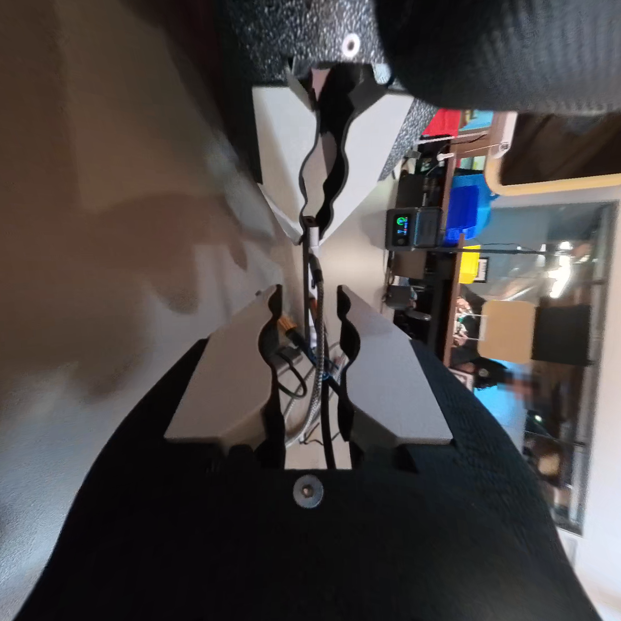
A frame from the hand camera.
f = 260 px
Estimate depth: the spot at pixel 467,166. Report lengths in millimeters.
2671 millimeters
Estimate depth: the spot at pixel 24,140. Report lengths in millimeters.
74 millimeters
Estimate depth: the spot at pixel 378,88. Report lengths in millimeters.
104 millimeters
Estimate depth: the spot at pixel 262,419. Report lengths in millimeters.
70 millimeters
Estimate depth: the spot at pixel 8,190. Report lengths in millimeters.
72 millimeters
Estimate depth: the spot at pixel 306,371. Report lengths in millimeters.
245 millimeters
